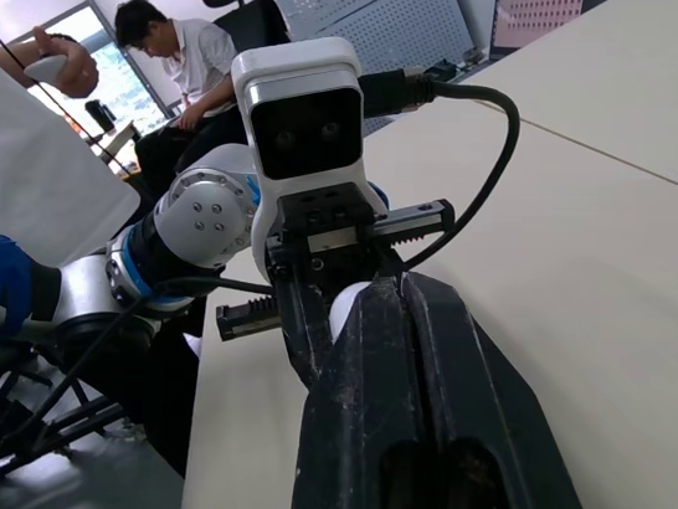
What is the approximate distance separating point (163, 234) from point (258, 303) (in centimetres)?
9.6

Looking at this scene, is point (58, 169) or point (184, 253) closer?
point (184, 253)

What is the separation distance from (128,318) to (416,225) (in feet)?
0.698

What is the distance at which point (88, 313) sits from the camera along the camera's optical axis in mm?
310

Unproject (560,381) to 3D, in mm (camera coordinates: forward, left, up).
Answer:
(235, -109, -63)

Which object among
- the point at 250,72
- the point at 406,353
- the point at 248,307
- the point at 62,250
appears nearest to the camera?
the point at 406,353

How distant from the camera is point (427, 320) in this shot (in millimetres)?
73

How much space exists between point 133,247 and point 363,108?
0.203 metres

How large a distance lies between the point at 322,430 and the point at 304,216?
12.3 centimetres

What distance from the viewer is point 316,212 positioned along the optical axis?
18.0 cm

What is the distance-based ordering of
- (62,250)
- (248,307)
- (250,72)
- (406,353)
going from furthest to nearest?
(62,250) > (248,307) > (250,72) > (406,353)

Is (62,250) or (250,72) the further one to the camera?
(62,250)

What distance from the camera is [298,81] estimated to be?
0.503ft

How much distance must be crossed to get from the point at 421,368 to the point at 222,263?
0.848ft

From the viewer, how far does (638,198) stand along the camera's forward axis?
317 millimetres

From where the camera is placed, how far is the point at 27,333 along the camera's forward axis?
0.306 metres

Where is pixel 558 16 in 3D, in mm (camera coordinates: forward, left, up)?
(870, -408, 443)

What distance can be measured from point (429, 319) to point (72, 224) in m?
0.936

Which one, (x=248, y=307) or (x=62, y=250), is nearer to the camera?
(x=248, y=307)

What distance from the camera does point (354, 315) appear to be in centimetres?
7.6

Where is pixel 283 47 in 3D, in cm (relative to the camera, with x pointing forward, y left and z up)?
(15.7, 1.8, 6.8)

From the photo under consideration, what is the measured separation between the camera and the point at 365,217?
184 mm

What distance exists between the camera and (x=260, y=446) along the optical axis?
0.301 meters
